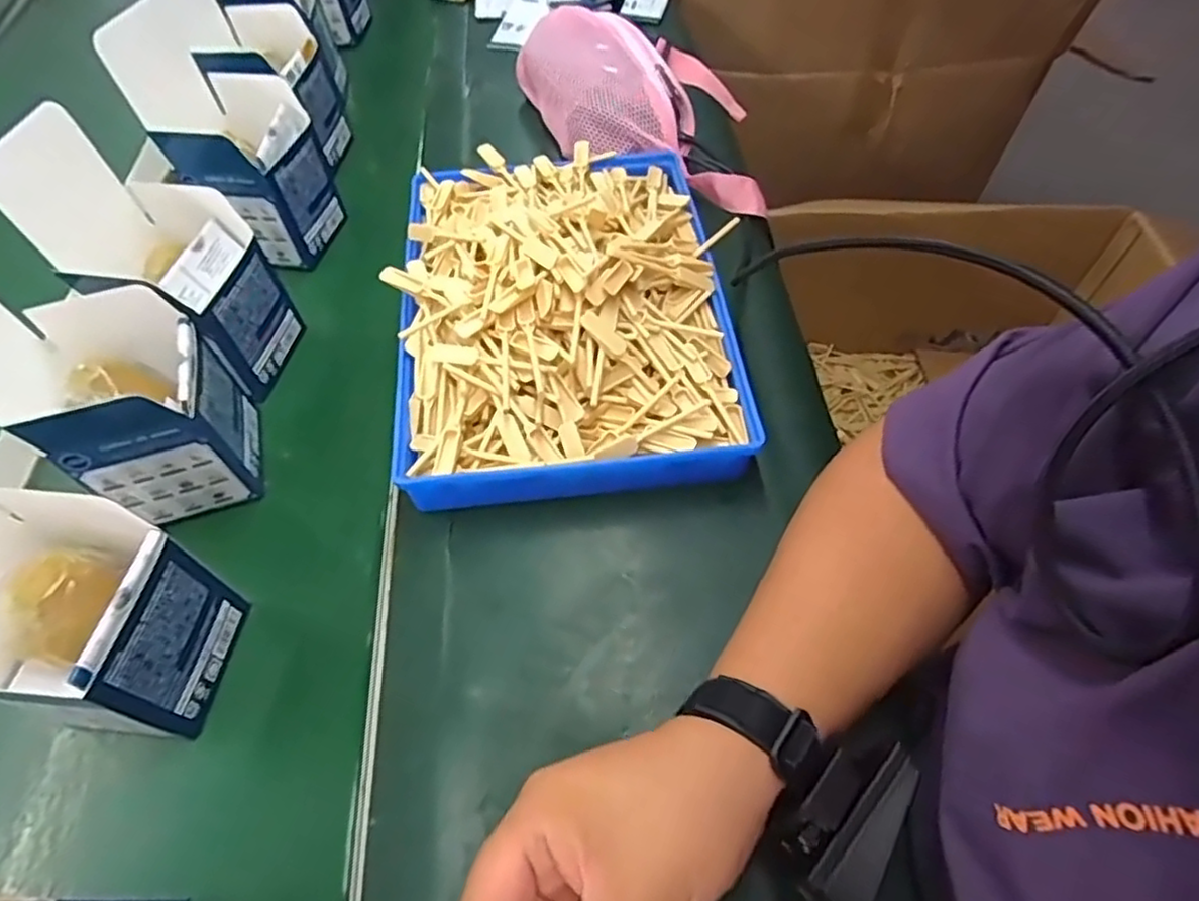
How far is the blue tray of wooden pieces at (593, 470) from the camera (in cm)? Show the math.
Edge pixels: (392, 419), (762, 419)
Real span: about 27.5 cm
Span in pixels = 762 - 392 = 370 px
Focal length: about 670 px
Distance from the camera = focal length * real span / span in pixels = 670 * 27.5 / 370 = 49.8 cm
